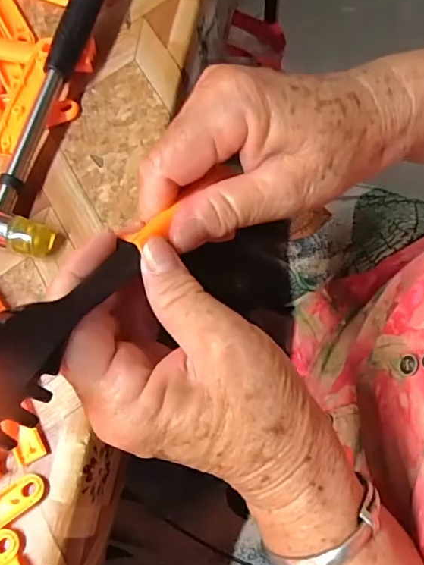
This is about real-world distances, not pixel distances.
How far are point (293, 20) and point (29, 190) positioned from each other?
53.62 inches

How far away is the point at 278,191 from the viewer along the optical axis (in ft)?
0.729

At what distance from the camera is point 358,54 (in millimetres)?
1467

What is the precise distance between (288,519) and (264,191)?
13.4cm

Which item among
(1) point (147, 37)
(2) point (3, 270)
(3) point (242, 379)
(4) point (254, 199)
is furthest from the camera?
(1) point (147, 37)

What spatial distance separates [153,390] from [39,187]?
6.44 inches

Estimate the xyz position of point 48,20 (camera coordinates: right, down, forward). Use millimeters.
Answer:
(-104, -164, 337)

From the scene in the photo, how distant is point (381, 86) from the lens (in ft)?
0.779

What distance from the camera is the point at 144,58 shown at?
0.319m

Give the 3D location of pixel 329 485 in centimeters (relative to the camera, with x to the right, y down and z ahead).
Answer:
(4.5, 7.8, 19.2)

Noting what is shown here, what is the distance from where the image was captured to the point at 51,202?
0.290 metres

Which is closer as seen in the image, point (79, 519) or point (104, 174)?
point (79, 519)

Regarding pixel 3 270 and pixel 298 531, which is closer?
pixel 298 531

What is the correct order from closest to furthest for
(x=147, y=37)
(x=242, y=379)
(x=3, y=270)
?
(x=242, y=379), (x=3, y=270), (x=147, y=37)

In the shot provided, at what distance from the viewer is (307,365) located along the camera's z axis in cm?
42.5

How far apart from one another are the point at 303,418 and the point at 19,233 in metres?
0.172

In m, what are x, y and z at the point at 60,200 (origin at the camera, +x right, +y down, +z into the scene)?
(-0.085, -0.045, 0.289)

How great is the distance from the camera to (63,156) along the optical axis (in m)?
0.300

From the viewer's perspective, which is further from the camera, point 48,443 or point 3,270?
point 3,270

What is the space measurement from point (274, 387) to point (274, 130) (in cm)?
10.5

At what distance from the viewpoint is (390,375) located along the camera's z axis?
0.284 meters

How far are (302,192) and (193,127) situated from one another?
2.09 inches

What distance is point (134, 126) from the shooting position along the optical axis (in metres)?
0.303
